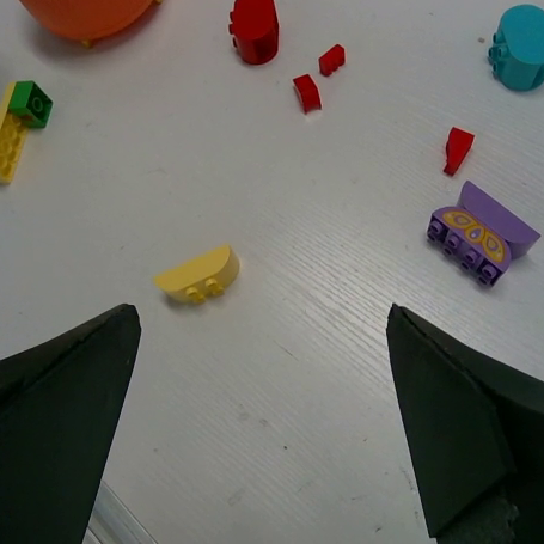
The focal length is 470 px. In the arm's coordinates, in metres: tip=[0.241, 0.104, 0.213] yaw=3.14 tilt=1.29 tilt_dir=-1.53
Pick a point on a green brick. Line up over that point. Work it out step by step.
Green brick: at (31, 104)
Spot straight below the gripper: (316, 397)
Gap right in the image ≈ -0.263 m
Gap up in the image ≈ 0.272 m
Image right, in the arm's axes = (cos(yaw), sin(yaw)) = (cos(3.14), sin(3.14)) = (-1.000, 0.002)
Image up, in the arm's axes = (-sin(yaw), cos(yaw)) = (-0.002, -1.000)
Move = gap right × image right + gap up × image up = -0.263 × (-1.000, 0.002) + 0.272 × (-0.002, -1.000) = (0.262, -0.273) m
Goal = tip + move = (0.241, 0.104) + (0.262, -0.273) = (0.503, -0.169) m
Distance to move = √(0.262² + (-0.273)²) = 0.378 m
Lined up before the move (within 0.02 m)? 0.378 ≥ 0.02, so no
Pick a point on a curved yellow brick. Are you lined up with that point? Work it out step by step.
Curved yellow brick: at (201, 277)
Spot straight below the gripper: (316, 397)
Gap right in the image ≈ -0.079 m
Gap up in the image ≈ 0.082 m
Image right, in the arm's axes = (cos(yaw), sin(yaw)) = (cos(3.14), sin(3.14)) = (-1.000, 0.002)
Image up, in the arm's axes = (-sin(yaw), cos(yaw)) = (-0.002, -1.000)
Move = gap right × image right + gap up × image up = -0.079 × (-1.000, 0.002) + 0.082 × (-0.002, -1.000) = (0.079, -0.082) m
Goal = tip + move = (0.241, 0.104) + (0.079, -0.082) = (0.320, 0.022) m
Distance to move = √(0.079² + (-0.082)²) = 0.114 m
Lined up (within 0.02 m)? 0.114 ≥ 0.02, so no
